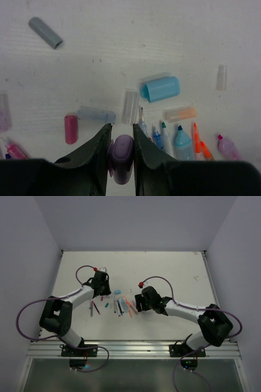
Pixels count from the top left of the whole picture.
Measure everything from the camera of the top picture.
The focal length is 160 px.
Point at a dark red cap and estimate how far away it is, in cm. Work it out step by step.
Position in the image: (70, 128)
Edge pixels: (71, 114), (71, 144)
Span in the image = 144 - 114 = 30 px
True span ≈ 3.4 cm
Depth = focal length × true span / span in the image = 160 × 3.4 / 30 = 18.1 cm
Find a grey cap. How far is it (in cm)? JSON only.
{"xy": [45, 32], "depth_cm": 15.1}
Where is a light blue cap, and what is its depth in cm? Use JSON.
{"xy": [160, 88], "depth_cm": 18.1}
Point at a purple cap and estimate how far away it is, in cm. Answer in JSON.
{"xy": [121, 157], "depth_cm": 10.3}
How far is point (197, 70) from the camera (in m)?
0.205
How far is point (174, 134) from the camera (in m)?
0.214
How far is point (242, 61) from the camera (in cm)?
21.9
